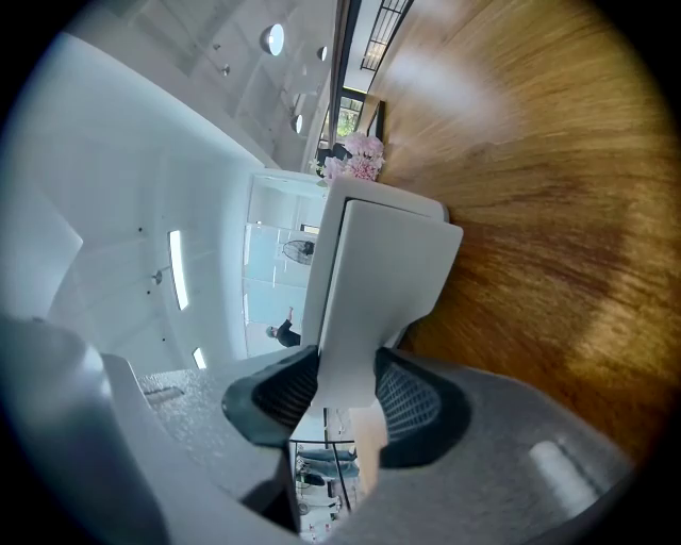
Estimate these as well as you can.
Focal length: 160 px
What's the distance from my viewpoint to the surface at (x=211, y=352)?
around 328.5 cm
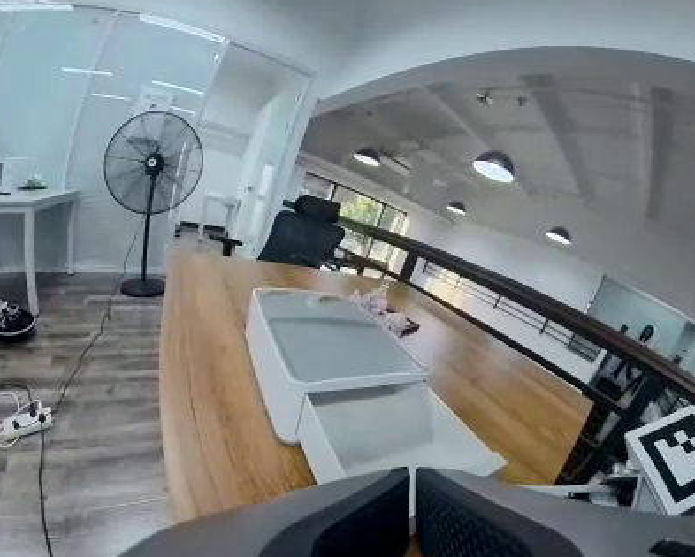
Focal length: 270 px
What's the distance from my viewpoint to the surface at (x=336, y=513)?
around 5.9 cm
